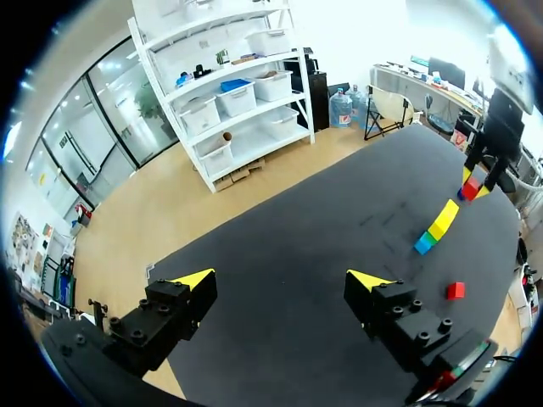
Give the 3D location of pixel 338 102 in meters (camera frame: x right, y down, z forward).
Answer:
(0.658, -1.164, 1.654)

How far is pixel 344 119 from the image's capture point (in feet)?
5.925

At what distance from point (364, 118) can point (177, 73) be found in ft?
6.559

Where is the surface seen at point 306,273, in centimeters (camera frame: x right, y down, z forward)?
(5.1, 12.3, 31.4)

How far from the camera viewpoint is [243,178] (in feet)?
5.346

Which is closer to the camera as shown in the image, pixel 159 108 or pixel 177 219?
pixel 177 219

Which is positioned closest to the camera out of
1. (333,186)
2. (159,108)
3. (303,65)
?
(333,186)

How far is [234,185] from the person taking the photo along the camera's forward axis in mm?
1597

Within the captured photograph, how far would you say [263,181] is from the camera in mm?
1558

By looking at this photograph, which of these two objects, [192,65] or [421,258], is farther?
[192,65]

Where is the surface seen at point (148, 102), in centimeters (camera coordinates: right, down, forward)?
(-200.6, -160.6, 181.1)

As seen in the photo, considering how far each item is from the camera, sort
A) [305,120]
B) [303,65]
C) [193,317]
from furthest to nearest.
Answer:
1. [305,120]
2. [303,65]
3. [193,317]

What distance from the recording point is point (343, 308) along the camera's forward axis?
261 millimetres

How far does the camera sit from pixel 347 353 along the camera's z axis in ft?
0.681

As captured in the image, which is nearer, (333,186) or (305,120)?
(333,186)

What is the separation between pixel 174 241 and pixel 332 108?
211.8 cm

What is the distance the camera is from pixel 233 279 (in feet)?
1.078

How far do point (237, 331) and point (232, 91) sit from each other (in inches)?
53.22

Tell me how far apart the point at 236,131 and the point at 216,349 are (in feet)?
6.287

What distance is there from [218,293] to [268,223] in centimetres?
18.8

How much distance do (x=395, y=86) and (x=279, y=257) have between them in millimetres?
3412

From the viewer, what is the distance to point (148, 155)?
2357mm

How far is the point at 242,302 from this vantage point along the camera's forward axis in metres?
0.298
